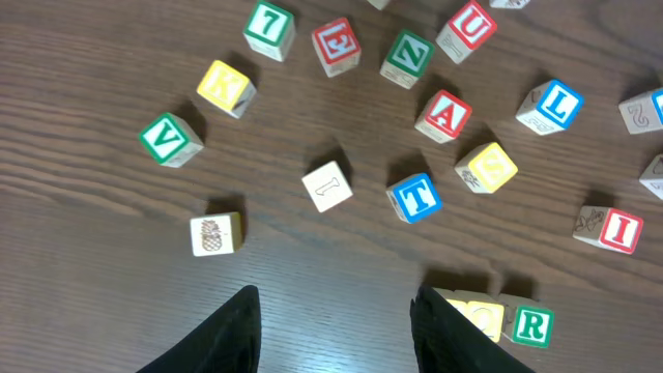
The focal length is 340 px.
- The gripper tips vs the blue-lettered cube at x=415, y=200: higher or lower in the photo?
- Lower.
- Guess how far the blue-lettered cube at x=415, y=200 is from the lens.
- 26.1 centimeters.
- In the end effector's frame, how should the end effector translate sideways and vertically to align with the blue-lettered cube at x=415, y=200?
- 6.4 centimeters to the right / 5.2 centimeters down.
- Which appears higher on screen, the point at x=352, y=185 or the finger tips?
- The point at x=352, y=185.
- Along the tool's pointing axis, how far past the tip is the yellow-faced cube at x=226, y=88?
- 19.3 centimeters.
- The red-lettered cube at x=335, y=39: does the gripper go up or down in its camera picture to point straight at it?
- Up.
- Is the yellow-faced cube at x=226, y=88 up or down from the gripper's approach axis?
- Up.
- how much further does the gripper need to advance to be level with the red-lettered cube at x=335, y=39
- 21.3 centimeters.
